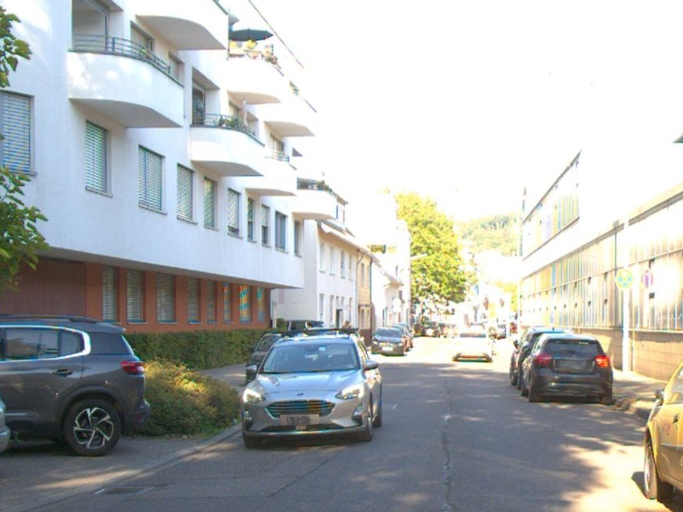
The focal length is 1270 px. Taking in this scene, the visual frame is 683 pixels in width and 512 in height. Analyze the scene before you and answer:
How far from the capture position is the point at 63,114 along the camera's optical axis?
2831 cm

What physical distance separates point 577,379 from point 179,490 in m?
14.7

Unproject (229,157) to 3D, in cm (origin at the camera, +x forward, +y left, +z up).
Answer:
(3980, 344, 288)

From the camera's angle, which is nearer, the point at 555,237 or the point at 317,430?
the point at 317,430

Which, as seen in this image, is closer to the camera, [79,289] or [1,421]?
[1,421]

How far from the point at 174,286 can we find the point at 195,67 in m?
7.41

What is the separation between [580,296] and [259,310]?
14428 mm

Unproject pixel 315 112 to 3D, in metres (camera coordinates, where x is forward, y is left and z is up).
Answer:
(55.04, 1.10, 5.86)

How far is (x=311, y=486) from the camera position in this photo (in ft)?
42.2

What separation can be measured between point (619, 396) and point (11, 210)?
518 inches

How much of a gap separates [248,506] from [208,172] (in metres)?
30.6

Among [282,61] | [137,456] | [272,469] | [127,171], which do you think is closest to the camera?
[272,469]

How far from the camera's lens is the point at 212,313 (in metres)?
48.8

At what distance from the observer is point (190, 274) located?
41276 mm

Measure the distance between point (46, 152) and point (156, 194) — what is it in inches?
345

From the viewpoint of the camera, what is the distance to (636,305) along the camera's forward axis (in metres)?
38.3

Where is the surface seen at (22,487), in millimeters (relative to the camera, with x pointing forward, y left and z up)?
(13707, 3398, -2355)

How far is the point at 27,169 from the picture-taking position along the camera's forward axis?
88.5 ft

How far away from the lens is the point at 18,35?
87.7ft

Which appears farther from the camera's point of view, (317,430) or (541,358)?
(541,358)

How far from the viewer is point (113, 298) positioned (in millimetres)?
36922

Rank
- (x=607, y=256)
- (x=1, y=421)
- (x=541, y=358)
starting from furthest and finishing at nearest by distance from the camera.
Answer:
(x=607, y=256)
(x=541, y=358)
(x=1, y=421)

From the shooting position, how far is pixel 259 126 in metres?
50.4
